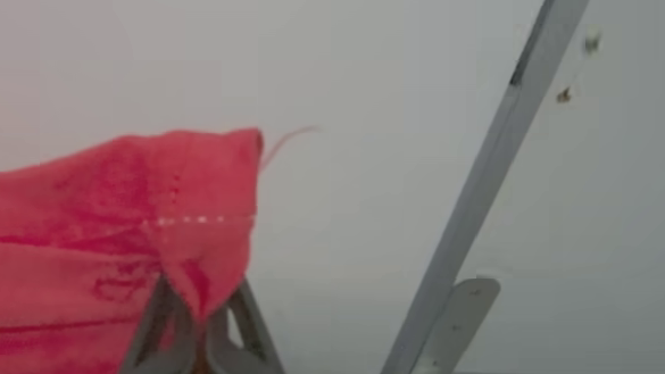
### Tell me the distance from the camera to point [184, 75]. Use m. Format: JSON
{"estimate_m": 0.31}

### What's the distance from my viewpoint to point [448, 97]? Use m. Format: JSON
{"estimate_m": 0.37}

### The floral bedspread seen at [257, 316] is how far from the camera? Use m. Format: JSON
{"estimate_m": null}

### Point to the slanted metal bar, then give the depth in m. Format: JSON
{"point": [539, 64], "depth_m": 0.37}

